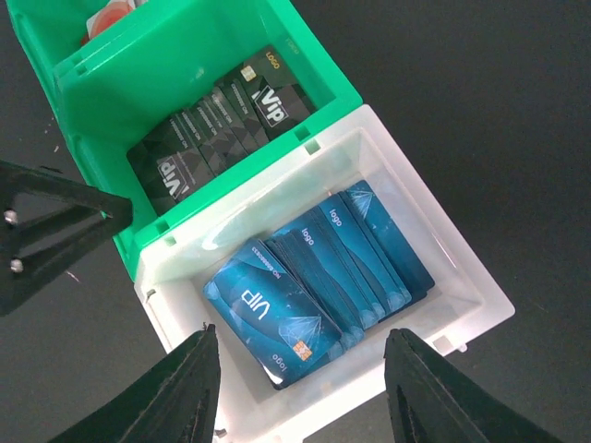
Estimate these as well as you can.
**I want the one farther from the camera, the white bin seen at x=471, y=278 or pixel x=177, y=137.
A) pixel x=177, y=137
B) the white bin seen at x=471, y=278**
A)

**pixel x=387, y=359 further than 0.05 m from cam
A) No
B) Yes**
B)

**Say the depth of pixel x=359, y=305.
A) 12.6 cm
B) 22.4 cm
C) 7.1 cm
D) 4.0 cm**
B)

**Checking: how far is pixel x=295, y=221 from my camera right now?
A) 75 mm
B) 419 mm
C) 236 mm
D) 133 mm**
C)

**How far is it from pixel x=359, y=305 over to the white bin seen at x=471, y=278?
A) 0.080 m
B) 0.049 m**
A)

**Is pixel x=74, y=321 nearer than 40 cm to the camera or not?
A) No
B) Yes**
B)

